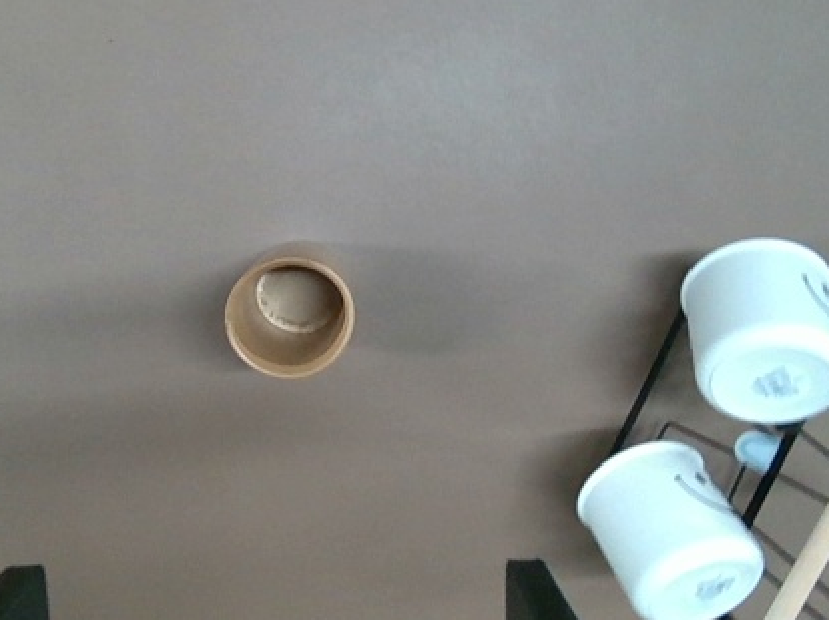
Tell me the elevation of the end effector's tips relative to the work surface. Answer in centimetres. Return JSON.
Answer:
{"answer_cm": 45.5}
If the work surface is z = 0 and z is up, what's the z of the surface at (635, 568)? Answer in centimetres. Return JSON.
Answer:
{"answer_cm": 15.1}
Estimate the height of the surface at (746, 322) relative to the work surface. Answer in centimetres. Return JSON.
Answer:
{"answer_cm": 14.6}
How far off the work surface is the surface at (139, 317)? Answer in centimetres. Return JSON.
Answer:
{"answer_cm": 0.0}
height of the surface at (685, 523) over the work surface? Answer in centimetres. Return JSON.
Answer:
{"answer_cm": 15.3}
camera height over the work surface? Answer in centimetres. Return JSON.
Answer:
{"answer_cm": 60.7}
